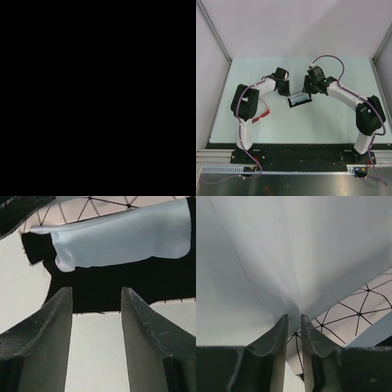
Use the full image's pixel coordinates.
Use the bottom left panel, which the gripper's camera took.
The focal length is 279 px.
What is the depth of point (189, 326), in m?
0.255
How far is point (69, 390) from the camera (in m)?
0.329
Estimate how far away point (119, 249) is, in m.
0.249
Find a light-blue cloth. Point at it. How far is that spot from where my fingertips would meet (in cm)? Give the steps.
Where the fingertips would meet: pixel (96, 292), depth ≈ 14.9 cm
Light-blue cloth: pixel (124, 234), depth ≈ 24.2 cm
Ahead = object depth - fingertip depth = 24.2 - 14.9 = 9.3 cm
Right of the fingertips ≈ 2.4 cm
Down from the fingertips ≈ -4.0 cm
Straight-line distance = √(ahead² + right² + down²) = √(9.3² + 2.4² + (-4.0)²) = 10.4 cm
